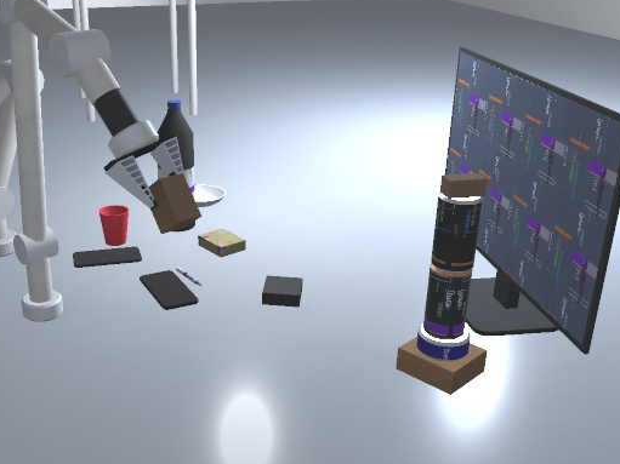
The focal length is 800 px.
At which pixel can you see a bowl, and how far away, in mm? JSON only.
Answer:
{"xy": [208, 195], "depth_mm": 2136}

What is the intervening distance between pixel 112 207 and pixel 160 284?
0.31 meters

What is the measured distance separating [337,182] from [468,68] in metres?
0.69

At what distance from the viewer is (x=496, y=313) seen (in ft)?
5.19

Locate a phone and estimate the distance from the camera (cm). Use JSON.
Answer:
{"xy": [169, 290], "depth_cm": 160.8}

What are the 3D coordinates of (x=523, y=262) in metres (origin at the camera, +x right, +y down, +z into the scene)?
(0.384, 0.056, 1.498)

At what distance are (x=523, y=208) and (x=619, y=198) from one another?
27.7cm

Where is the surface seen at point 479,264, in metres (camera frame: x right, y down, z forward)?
(0.371, 0.073, 1.810)

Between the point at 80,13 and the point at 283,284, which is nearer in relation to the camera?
the point at 283,284

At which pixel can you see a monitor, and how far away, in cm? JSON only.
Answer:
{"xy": [538, 196], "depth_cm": 143.7}

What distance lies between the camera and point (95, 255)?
1750mm

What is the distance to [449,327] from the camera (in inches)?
52.16

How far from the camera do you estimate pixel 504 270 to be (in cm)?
157.4

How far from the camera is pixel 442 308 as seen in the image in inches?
51.73

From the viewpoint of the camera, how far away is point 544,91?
1.40m

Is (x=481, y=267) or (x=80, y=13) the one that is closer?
(x=481, y=267)

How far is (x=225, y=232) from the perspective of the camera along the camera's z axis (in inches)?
73.19

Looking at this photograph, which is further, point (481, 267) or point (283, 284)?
point (481, 267)

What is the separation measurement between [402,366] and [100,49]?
0.72 m

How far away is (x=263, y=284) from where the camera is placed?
1672 millimetres
